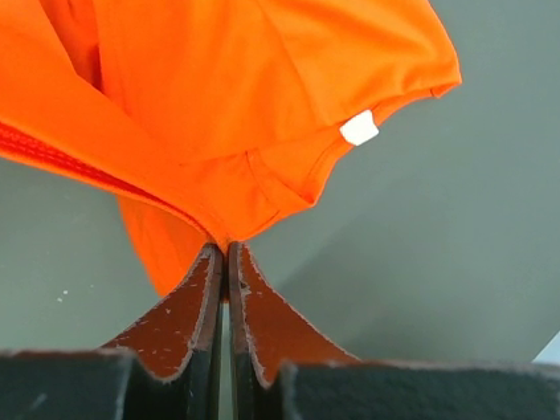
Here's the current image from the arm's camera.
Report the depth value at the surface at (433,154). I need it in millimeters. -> Depth: 402 mm.
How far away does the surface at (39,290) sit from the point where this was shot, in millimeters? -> 284 mm.
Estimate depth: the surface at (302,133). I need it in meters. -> About 0.34 m from the camera.
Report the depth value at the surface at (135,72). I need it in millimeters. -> Somewhere near 281 mm.
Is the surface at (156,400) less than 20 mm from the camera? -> No
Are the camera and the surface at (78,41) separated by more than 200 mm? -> Yes
